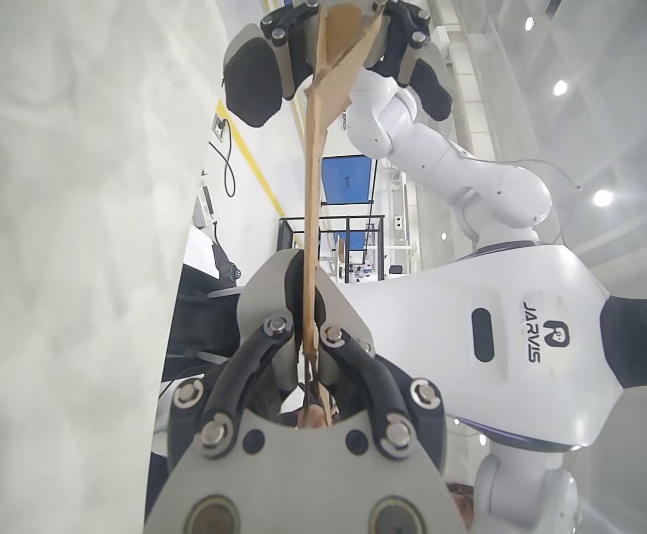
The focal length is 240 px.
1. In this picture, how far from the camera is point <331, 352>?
3.3 in.
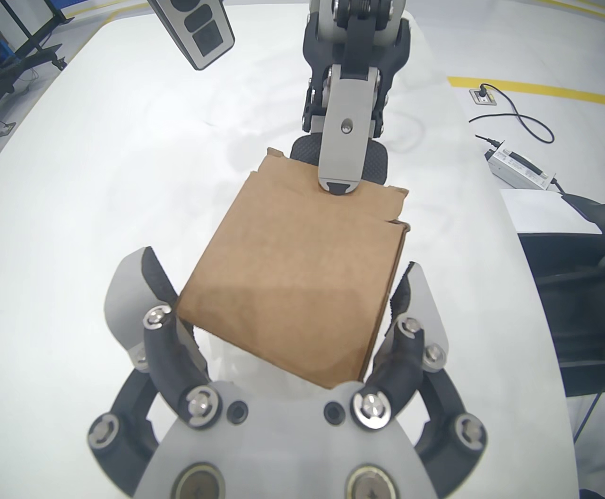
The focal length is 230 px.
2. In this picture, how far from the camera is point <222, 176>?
8.9 in.
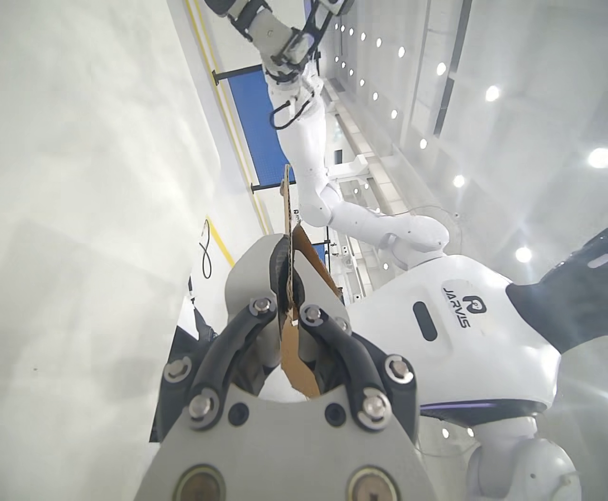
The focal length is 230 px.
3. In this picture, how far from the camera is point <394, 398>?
2.5 in.
